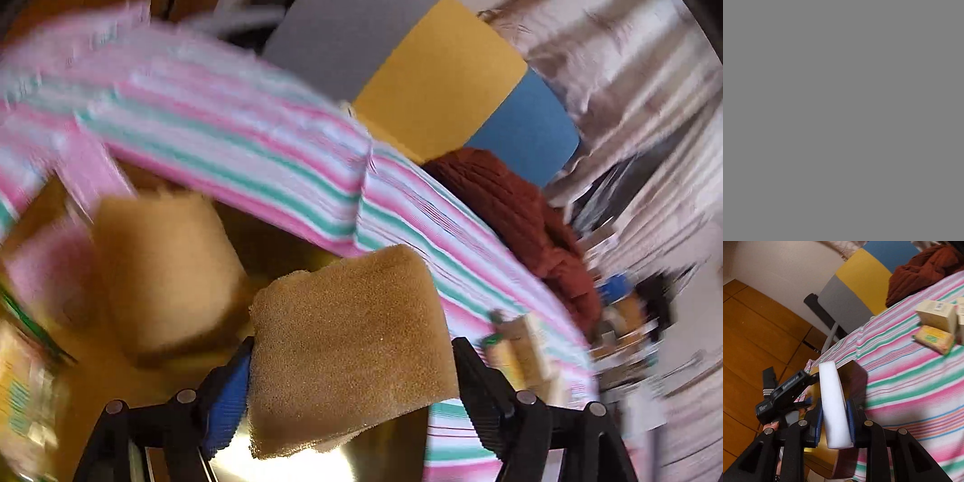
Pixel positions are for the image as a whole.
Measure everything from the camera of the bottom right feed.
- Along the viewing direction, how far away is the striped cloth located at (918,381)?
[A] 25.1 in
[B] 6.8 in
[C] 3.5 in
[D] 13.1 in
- B
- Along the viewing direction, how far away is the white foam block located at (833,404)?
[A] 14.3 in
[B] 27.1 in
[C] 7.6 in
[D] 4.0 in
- D
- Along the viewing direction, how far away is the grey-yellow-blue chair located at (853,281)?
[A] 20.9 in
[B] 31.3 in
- B
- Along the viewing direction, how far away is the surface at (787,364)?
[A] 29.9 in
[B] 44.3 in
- B
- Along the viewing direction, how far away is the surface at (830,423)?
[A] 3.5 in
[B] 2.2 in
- A
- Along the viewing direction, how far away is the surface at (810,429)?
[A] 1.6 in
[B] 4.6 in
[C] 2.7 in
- C
